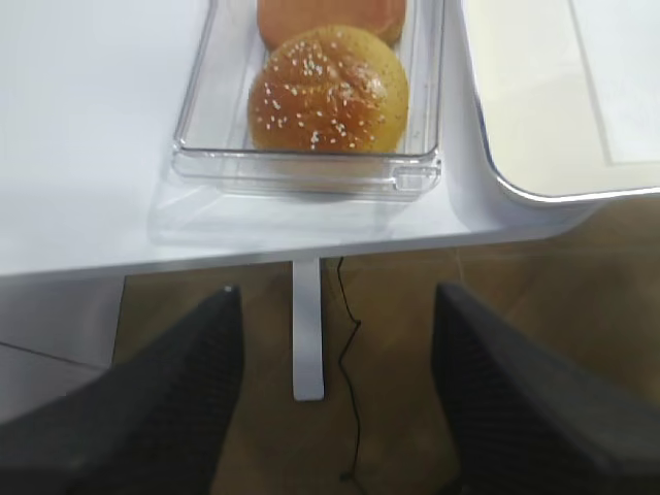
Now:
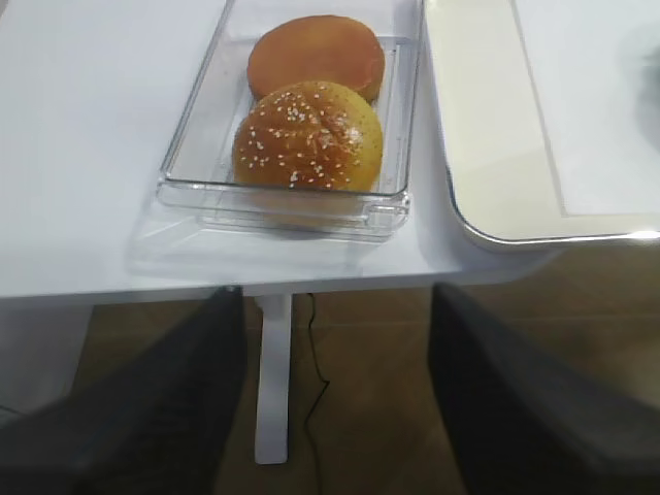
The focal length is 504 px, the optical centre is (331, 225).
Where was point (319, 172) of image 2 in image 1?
[341, 131]
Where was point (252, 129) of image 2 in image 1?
[266, 86]
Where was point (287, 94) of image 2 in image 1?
[301, 44]
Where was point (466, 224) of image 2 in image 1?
[502, 179]
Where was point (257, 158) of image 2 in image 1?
[274, 118]
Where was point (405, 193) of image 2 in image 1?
[436, 152]
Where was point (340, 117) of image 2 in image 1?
[361, 67]
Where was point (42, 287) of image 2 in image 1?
[69, 262]
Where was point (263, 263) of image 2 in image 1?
[288, 229]
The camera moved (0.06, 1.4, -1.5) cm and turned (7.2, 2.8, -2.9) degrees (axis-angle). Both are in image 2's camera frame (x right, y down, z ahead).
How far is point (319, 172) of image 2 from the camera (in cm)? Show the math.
In image 1: (341, 131)
Lens distortion: small
Without the rotation = (341, 131) rotated by (-7.2, -2.8, 2.9) degrees = (319, 195)
Parallax in y = 195 - 172 = 23 px
Pixels from centre = 195 - 225 = -30 px
Depth = (focal length * move down - pixels from centre * move ahead) / parallax = (504 * 1.4 - (-30) * (-1.5)) / 23 = (705.6 - 45) / 23 = 660.6 / 23 = 28.7 cm
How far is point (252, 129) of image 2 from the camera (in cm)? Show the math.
In image 1: (266, 86)
Lens distortion: small
Without the rotation = (266, 86) rotated by (-7.2, -2.8, 2.9) degrees = (248, 148)
Parallax in y = 148 - 129 = 19 px
Pixels from centre = 148 - 225 = -77 px
Depth = (focal length * move down - pixels from centre * move ahead) / parallax = (504 * 1.4 - (-77) * (-1.5)) / 19 = (705.6 - 115.5) / 19 = 590.1 / 19 = 31.1 cm
